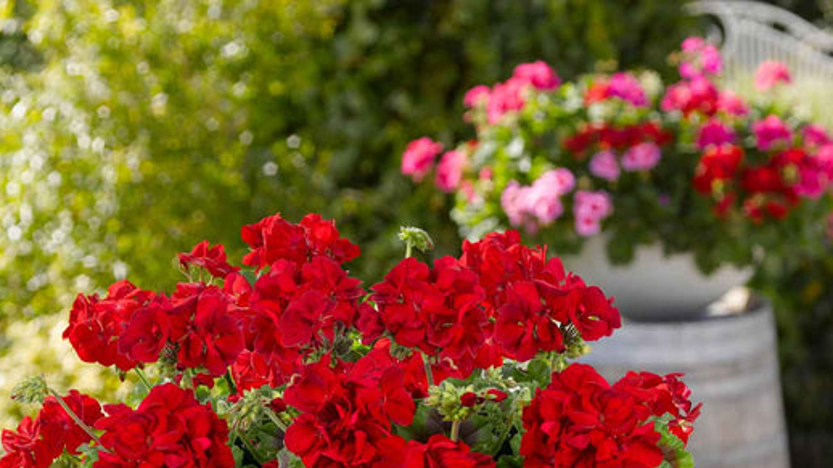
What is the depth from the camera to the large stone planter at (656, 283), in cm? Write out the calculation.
Edges: (564, 262), (722, 301)
True size across the line of sight ≈ 27.2 cm
Size in pixels = √((722 − 564)² + (301 − 262)²) = 163 px
Focal length ≈ 2560 px
Depth = focal length × true size ÷ size in pixels = 2560 × 27.2 ÷ 163 = 427.2 cm
